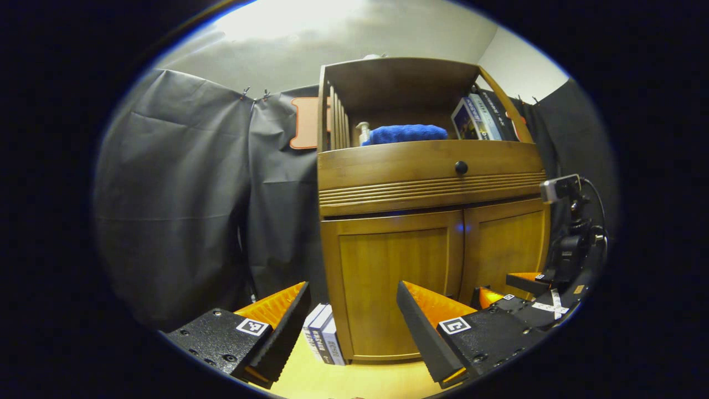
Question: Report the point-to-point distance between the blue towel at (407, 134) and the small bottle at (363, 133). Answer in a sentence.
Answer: It comes to 271 mm.

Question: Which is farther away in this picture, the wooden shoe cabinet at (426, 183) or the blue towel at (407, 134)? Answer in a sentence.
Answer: I'd go with the blue towel.

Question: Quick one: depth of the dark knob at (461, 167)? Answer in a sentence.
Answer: The depth is 279 mm.

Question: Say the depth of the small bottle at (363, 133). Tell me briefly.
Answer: About 585 mm.

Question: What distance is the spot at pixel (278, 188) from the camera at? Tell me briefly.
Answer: 676 mm.

